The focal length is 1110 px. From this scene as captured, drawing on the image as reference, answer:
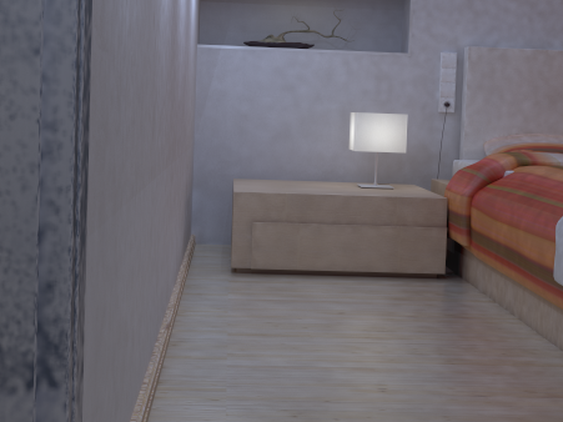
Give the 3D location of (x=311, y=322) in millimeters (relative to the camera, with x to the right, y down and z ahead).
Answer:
(93, 345, 3432)

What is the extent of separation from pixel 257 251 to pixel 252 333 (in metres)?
1.19

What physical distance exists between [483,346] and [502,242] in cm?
64

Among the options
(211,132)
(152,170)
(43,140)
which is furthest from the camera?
(211,132)

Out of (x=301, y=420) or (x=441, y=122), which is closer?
(x=301, y=420)

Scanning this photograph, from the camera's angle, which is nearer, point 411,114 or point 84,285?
point 84,285

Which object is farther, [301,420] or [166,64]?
[166,64]

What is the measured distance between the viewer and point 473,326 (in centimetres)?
346

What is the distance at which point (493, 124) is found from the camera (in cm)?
525

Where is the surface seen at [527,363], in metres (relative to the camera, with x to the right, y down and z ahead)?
(0.66, 0.41, 2.95)

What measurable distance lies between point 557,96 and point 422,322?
2.16m

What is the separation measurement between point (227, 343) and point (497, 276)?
1244mm

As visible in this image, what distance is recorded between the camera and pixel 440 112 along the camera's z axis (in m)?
5.33

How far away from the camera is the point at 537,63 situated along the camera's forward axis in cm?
523

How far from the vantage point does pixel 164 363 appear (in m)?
2.82

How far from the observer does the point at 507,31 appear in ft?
17.4

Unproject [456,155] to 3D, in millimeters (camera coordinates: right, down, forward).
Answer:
(850, -270, 5356)

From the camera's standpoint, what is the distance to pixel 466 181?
4297 mm

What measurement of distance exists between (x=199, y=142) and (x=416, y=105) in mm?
1062

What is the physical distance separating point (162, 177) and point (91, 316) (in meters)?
1.47

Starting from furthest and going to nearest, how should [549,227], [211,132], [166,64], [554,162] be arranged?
1. [211,132]
2. [554,162]
3. [549,227]
4. [166,64]

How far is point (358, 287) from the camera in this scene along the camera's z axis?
4156 mm

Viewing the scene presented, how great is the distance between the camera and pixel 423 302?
12.7 feet
